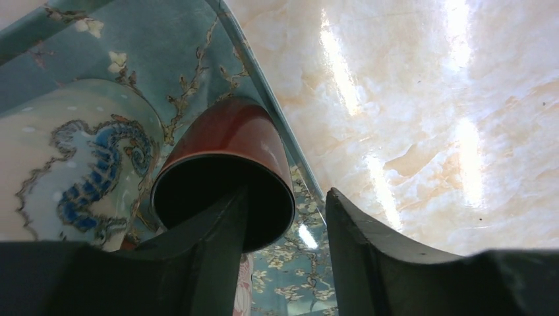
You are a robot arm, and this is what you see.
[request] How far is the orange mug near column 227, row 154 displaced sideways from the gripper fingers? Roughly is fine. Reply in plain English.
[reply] The lateral move that lines the hand up with the orange mug near column 227, row 154 is 0.02 m to the left.
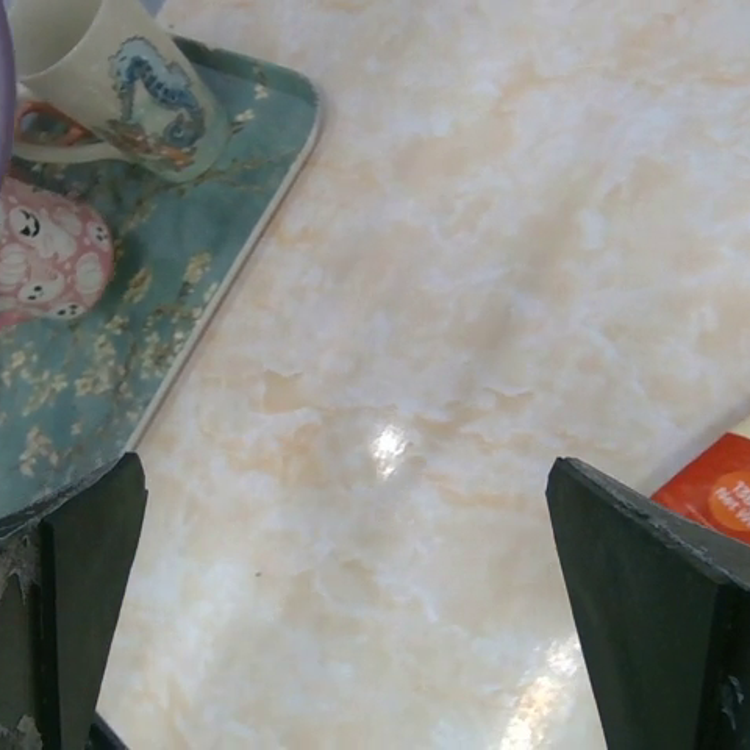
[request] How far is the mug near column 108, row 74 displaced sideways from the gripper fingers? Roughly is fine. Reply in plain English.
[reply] The lateral move that lines the hand up with the mug near column 108, row 74 is 0.15 m to the left.
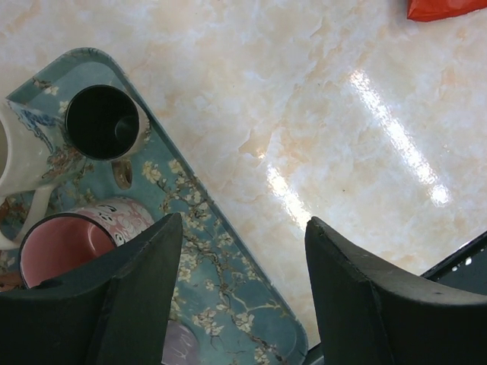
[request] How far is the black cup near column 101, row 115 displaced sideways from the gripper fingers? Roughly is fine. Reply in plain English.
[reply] The lateral move that lines the hand up with the black cup near column 101, row 115 is 0.14 m to the left.
